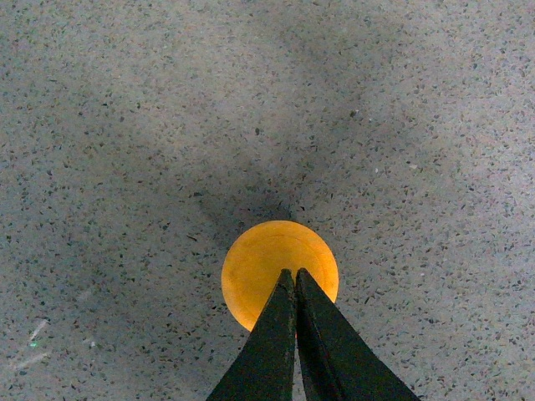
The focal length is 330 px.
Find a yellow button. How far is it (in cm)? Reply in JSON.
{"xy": [272, 246], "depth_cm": 10.7}
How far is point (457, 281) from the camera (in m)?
0.17
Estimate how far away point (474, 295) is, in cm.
16.5
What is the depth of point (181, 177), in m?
0.17
